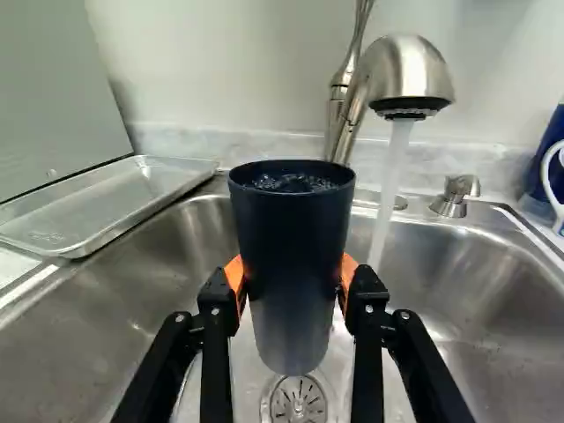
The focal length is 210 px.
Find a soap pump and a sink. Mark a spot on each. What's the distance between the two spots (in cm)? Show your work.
Soap pump: at (454, 196), depth ~ 33.1 cm
Sink: at (476, 292), depth ~ 32.0 cm
Offset across the image ~ 15.0 cm
Depth offset = 33.1 - 32.0 = 1.1 cm
Straight-line distance = sqrt(offset across the image**2 + depth offset**2) = sqrt(15.0**2 + 1.1**2) = 15.0 cm
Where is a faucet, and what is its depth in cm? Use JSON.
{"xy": [410, 74], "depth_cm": 12.4}
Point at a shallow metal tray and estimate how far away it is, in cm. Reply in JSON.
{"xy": [107, 201], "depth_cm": 37.4}
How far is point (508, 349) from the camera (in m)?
0.260
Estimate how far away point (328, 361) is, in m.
0.353
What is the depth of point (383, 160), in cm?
41.8
